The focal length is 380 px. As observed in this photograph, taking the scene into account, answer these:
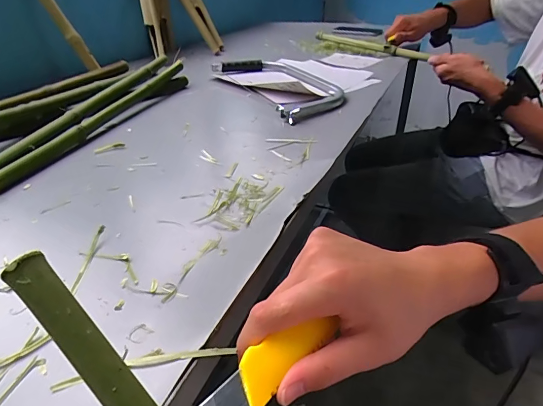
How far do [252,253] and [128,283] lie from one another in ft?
0.328

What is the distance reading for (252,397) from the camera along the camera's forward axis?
203 mm

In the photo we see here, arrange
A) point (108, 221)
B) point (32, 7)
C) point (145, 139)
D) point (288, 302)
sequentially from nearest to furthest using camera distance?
1. point (288, 302)
2. point (108, 221)
3. point (145, 139)
4. point (32, 7)

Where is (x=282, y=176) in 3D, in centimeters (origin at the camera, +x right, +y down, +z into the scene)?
(1.3, -3.1, 43.5)

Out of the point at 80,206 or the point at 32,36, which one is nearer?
the point at 80,206

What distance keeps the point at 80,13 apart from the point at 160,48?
0.187 meters

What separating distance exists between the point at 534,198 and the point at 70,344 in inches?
38.79

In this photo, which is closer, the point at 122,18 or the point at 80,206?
the point at 80,206

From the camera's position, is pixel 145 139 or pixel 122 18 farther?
pixel 122 18

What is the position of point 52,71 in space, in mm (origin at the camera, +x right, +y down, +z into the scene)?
(-460, -277, 799)

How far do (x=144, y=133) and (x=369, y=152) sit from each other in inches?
27.80

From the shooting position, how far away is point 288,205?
0.375m

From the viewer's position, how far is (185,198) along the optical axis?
407 mm

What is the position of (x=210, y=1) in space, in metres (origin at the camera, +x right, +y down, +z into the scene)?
(-0.220, -0.728, 1.374)

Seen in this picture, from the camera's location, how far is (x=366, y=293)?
219 millimetres

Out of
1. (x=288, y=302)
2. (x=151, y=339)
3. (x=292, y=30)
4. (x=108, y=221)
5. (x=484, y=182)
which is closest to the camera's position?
(x=288, y=302)

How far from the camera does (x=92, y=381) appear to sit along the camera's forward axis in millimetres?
183

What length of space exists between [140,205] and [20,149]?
217 millimetres

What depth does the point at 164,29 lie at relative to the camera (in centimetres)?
100.9

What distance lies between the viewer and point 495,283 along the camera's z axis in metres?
0.274

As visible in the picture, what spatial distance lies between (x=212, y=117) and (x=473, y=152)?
710 mm

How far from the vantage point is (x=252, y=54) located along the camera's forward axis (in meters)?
1.244

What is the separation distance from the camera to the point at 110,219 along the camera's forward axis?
0.375 m
